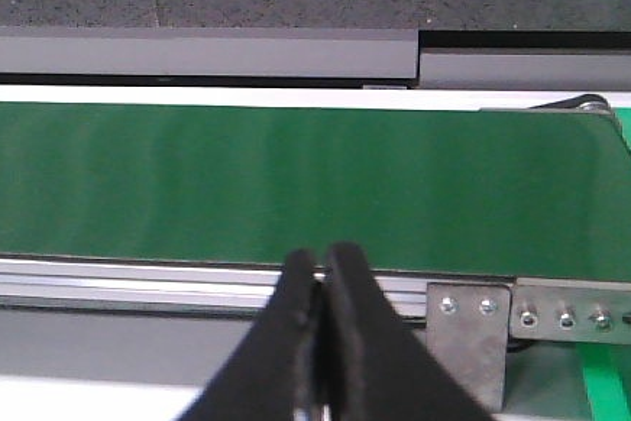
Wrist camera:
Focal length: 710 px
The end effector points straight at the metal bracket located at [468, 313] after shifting 5.8 centimetres right and 11.2 centimetres down.
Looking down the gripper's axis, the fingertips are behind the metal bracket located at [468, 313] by 14.9 centimetres.
